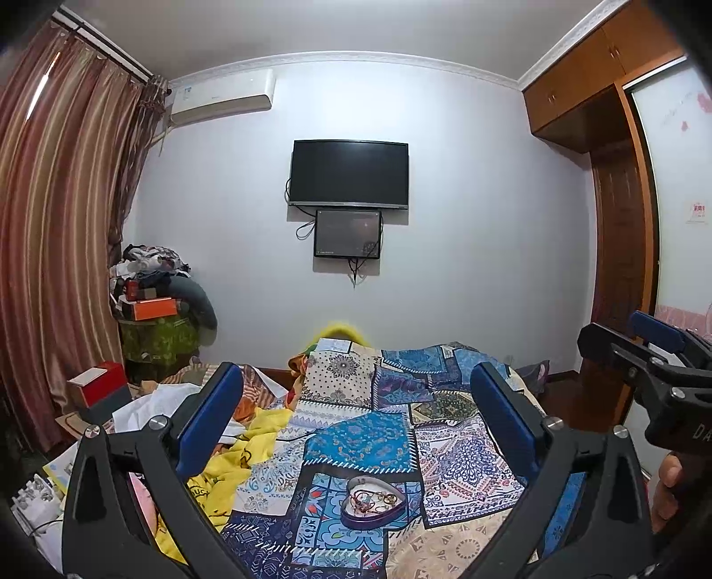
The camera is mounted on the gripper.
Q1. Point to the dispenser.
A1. No dispenser in view, so I can't say.

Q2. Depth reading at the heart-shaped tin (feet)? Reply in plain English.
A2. In this image, the depth of the heart-shaped tin is roughly 1.1 ft.

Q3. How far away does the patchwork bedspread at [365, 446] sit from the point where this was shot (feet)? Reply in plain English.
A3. The z-distance from the camera to the patchwork bedspread at [365, 446] is 1.6 ft.

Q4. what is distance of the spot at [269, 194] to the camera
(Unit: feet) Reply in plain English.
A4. The spot at [269, 194] sits 5.4 ft from the camera.

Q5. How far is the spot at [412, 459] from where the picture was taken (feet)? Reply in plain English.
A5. In this image, the depth of the spot at [412, 459] is roughly 1.5 ft.

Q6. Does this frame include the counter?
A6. No

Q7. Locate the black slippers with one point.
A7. I'd need a view that shows the black slippers, and this one doesn't.

